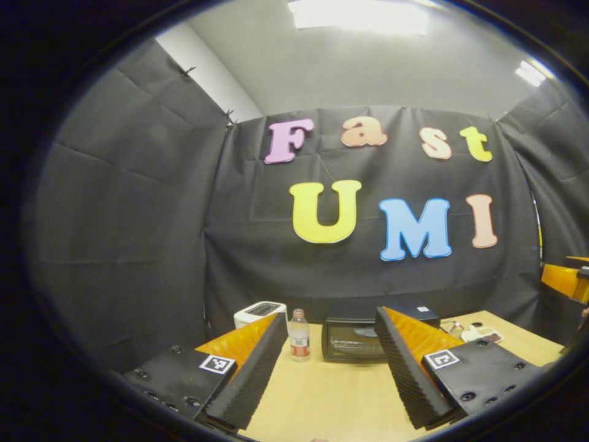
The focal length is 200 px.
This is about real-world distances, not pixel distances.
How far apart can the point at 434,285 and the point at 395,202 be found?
50.7cm

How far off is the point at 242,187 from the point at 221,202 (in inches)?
6.16

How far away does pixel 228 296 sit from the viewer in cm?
98.1

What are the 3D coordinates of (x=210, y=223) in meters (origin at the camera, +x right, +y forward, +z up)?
(-0.495, 1.073, -0.016)

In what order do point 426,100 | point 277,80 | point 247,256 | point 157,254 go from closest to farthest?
point 157,254
point 247,256
point 426,100
point 277,80

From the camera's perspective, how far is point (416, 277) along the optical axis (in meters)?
0.749

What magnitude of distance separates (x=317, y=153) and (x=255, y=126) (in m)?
0.537

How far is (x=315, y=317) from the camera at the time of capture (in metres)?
0.847

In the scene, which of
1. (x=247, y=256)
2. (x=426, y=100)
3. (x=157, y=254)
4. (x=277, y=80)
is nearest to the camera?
(x=157, y=254)

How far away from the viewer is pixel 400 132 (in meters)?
0.912

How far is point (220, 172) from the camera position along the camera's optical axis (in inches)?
44.73

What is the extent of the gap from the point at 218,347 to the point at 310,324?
0.836 meters

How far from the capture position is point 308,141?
1053mm

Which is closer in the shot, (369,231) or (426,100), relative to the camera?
(369,231)

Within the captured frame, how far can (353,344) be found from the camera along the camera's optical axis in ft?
1.483

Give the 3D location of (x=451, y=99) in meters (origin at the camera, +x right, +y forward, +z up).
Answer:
(1.647, 1.221, 1.584)

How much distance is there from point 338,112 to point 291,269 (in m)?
1.089

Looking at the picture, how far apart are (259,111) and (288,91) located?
50.6cm

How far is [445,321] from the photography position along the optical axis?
0.587 m

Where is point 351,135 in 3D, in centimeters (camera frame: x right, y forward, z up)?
(30.8, 99.6, 56.3)

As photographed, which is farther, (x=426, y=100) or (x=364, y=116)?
(x=426, y=100)

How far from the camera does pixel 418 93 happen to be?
1.416m
